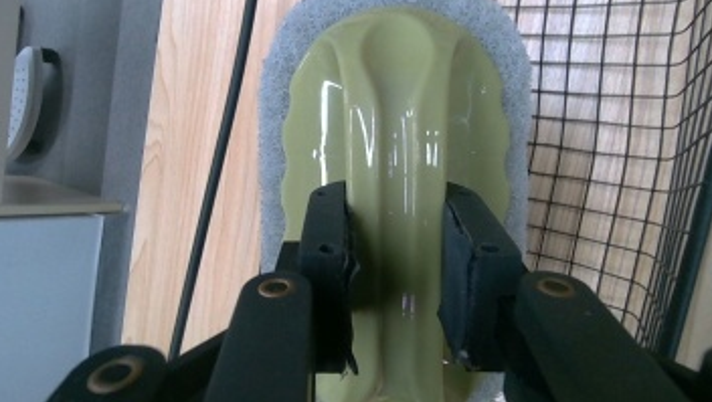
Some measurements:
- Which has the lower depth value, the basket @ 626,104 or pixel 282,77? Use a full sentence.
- Out of the basket @ 626,104 and pixel 282,77, closest to the camera is pixel 282,77.
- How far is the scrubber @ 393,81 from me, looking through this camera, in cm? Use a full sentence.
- The estimated depth of the scrubber @ 393,81 from the camera is 9 centimeters.
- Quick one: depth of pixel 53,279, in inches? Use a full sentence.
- The depth of pixel 53,279 is 46 inches.
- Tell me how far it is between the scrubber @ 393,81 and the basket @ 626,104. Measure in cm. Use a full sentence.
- The real-world distance between the scrubber @ 393,81 and the basket @ 626,104 is approximately 15 centimeters.
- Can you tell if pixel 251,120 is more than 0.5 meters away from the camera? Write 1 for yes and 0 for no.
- 0
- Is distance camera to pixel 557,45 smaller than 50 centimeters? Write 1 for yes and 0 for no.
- 1
